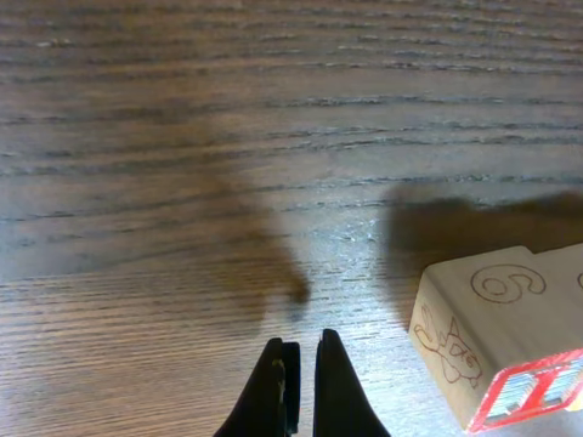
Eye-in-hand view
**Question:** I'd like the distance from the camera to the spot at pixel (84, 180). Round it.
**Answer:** It's roughly 7 centimeters from the lens.

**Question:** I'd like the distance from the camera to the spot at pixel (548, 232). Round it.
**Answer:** It's roughly 10 centimeters from the lens.

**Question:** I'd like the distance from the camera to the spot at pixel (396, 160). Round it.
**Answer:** It's roughly 8 centimeters from the lens.

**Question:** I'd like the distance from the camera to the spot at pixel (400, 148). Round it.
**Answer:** It's roughly 8 centimeters from the lens.

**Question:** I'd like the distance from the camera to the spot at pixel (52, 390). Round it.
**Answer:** It's roughly 10 centimeters from the lens.

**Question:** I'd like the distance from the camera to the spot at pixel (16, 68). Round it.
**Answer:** It's roughly 5 centimeters from the lens.

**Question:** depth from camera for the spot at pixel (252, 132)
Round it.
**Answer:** It's roughly 7 centimeters from the lens.

